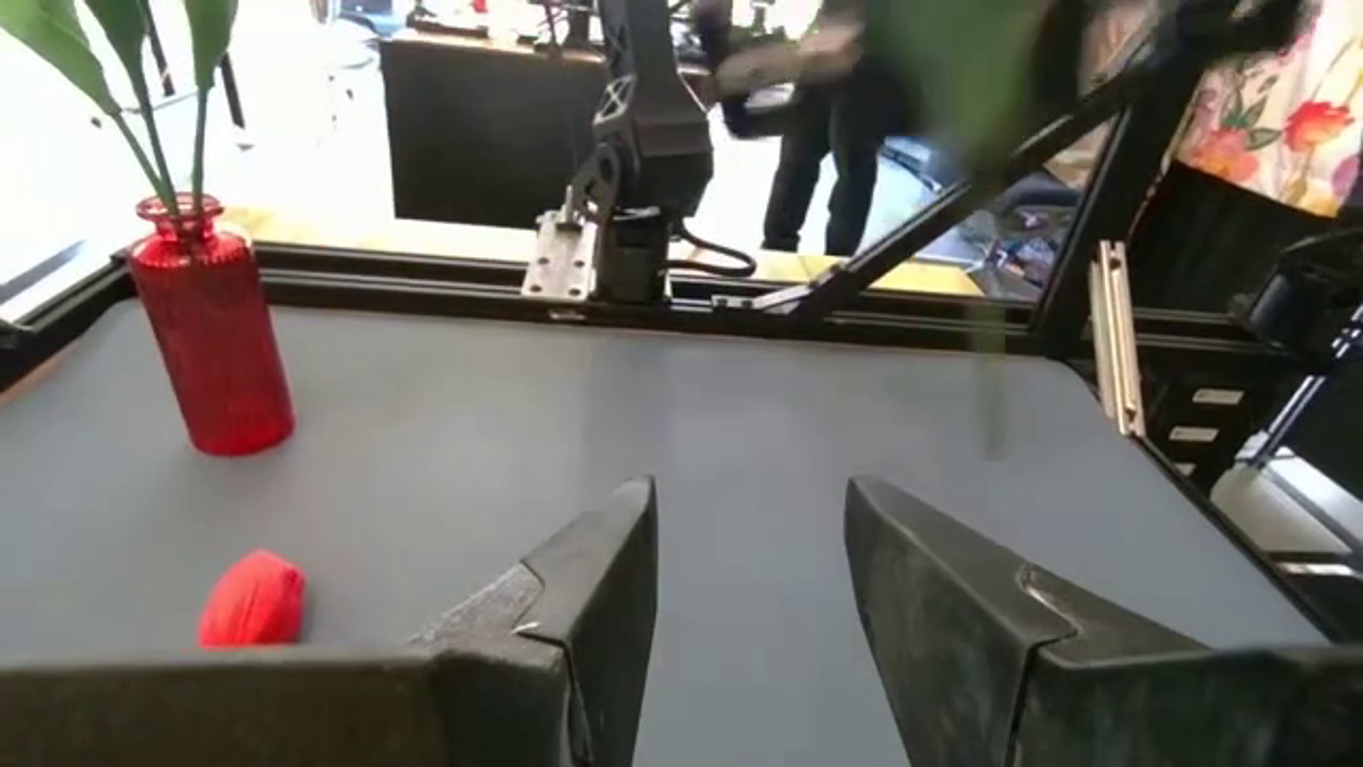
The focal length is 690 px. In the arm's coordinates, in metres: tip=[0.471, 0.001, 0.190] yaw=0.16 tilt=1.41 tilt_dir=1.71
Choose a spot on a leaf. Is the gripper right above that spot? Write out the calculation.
Leaf: at (54, 35)
Going straight down, the gripper lands: below the image
Offset right in the image: about -0.273 m
Offset up in the image: about 0.225 m
Image right, in the arm's axes = (cos(yaw), sin(yaw)) = (cos(0.16), sin(0.16)) = (0.987, 0.159)
Image up, in the arm's axes = (-sin(yaw), cos(yaw)) = (-0.159, 0.987)
Move = offset right * image right + offset up * image up = -0.273 * (0.987, 0.159) + 0.225 * (-0.159, 0.987) = (-0.305, 0.179) m
New position = tip + move = (0.471, 0.001) + (-0.305, 0.179) = (0.166, 0.180) m
Length of the move = sqrt((-0.305)^2 + 0.179^2) = 0.354 m
Lined up (within 0.02 m)? 0.354 >= 0.02, so no
